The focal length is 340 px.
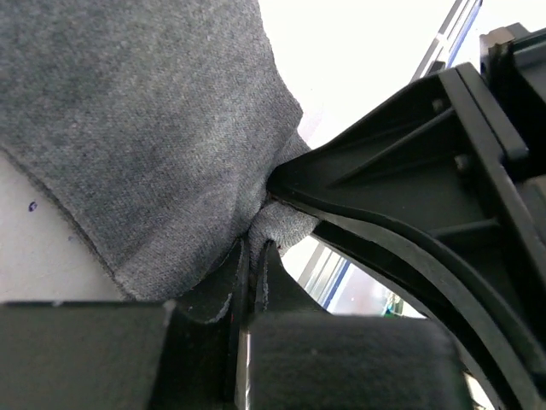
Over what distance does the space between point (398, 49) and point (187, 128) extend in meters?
0.211

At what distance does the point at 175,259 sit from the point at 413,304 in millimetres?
83

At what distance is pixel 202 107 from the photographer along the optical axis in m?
0.103

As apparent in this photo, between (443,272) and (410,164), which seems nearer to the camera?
(443,272)

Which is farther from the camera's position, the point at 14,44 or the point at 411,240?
the point at 411,240

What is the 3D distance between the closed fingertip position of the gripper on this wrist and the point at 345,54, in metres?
0.114

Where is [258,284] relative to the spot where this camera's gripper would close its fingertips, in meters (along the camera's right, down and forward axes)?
(0.002, 0.004, -0.055)

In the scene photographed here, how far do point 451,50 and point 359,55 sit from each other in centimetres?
27.5

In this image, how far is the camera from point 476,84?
0.328 feet

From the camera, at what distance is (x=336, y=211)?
11.4 centimetres

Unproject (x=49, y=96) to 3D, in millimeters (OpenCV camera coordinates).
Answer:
(-48, -24, 71)

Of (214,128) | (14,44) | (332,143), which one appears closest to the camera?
(14,44)

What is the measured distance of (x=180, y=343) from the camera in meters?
0.040

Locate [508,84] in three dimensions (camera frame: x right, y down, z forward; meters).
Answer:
(0.069, -0.036, 0.097)

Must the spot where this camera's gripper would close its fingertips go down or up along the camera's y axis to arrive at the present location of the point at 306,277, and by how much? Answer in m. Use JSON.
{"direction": "down", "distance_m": 0.033}

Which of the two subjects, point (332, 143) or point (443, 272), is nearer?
point (443, 272)

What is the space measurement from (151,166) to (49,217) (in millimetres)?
28

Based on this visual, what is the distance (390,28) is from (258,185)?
0.158 m

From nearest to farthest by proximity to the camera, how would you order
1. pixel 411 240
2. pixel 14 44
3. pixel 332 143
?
pixel 14 44 → pixel 411 240 → pixel 332 143

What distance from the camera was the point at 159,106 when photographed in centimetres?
9.1

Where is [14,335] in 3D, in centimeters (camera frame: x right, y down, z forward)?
(-2.5, 1.2, 3.2)

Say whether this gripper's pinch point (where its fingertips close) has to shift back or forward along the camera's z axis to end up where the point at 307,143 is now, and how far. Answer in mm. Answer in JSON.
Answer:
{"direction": "forward", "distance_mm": 28}

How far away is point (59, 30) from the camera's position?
6.7cm

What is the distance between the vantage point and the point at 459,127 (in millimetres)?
97

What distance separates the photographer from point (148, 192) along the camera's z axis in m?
0.098

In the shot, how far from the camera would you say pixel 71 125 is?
0.249 feet
